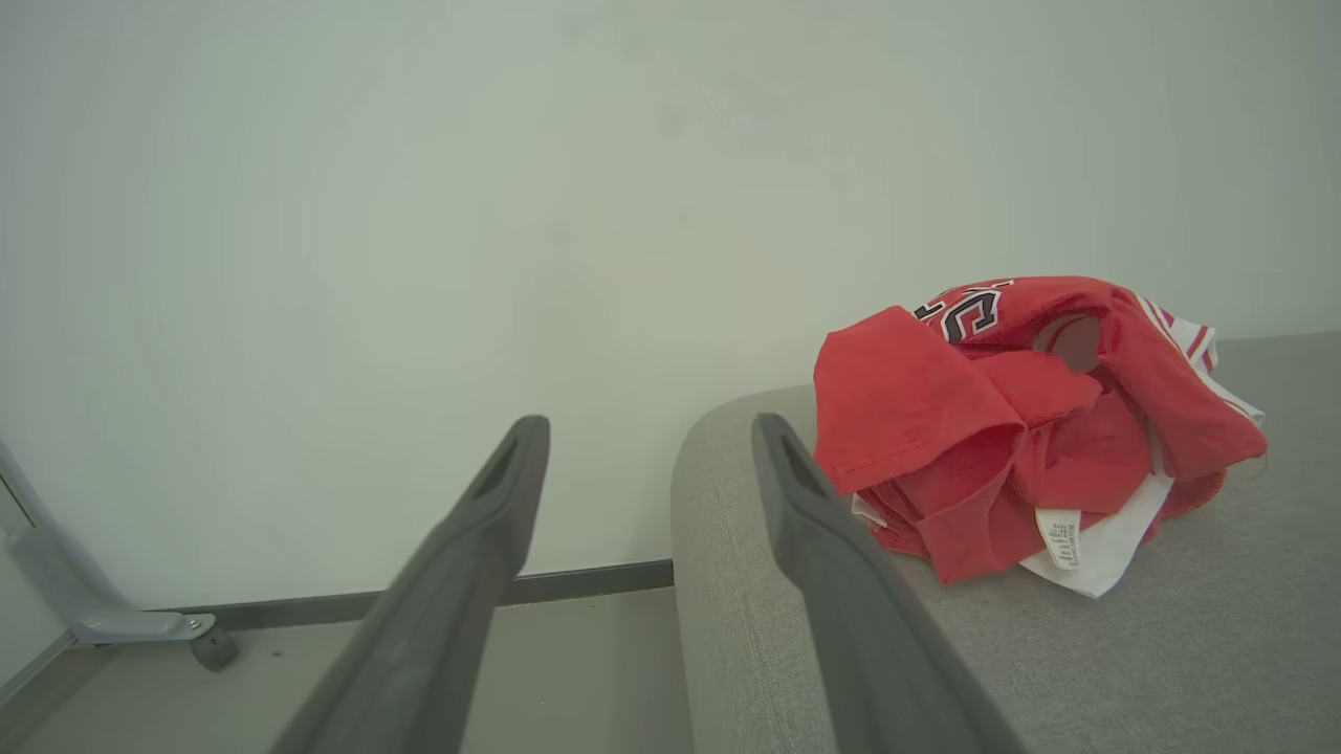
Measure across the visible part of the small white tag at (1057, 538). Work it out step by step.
Actual span ≈ 2.8 cm
Edges: (1057, 565), (1058, 510)
Span in pixels = √((1058 - 1057)² + (565 - 510)²) = 55 px
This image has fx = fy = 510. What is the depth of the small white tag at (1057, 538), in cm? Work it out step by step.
Depth = focal length · actual span / span in pixels = 510 · 2.8 / 55 = 26.0 cm
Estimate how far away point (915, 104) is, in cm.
51.2
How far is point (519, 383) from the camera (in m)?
0.631
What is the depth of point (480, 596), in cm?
7.7
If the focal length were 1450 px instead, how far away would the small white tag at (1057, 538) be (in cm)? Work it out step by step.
Depth = focal length · actual span / span in pixels = 1450 · 2.8 / 55 = 73.8 cm
